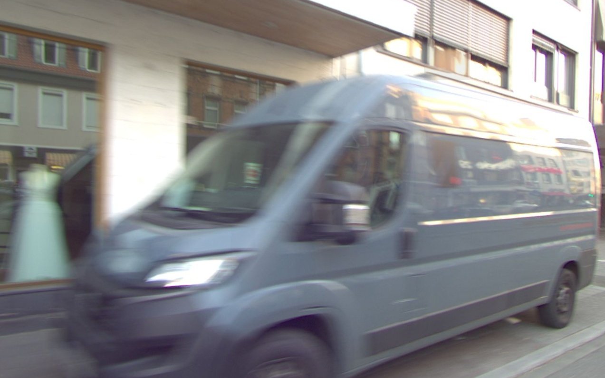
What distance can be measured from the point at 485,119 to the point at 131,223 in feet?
10.1

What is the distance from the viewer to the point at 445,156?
375 cm

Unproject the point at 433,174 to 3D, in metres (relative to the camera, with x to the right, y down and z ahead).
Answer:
(0.99, -0.10, 3.56)

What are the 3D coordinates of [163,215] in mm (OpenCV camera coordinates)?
(-1015, 187, 3479)

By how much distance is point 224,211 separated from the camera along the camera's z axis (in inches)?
115

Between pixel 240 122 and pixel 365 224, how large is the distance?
1.76 m

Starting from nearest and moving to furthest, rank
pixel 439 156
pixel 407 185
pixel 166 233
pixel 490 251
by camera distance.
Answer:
pixel 166 233, pixel 407 185, pixel 439 156, pixel 490 251

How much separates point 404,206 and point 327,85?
1128 millimetres

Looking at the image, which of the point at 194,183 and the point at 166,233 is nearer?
the point at 166,233

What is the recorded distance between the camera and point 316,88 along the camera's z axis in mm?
3847

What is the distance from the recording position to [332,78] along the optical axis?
3900 millimetres

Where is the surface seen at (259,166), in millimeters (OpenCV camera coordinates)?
(-290, -148, 3234)

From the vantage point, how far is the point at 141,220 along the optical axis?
11.2 ft

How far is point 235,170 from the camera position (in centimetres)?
338

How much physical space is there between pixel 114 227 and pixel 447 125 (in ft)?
8.70

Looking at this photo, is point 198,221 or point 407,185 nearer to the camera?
point 198,221

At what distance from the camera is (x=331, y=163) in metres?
3.03

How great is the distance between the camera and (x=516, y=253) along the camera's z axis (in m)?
4.44

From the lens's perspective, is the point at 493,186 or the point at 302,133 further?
the point at 493,186

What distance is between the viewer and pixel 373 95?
332 cm

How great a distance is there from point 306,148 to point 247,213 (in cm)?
57

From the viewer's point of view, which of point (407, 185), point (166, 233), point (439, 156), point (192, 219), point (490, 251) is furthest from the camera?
point (490, 251)

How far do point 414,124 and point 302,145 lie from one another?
3.00ft
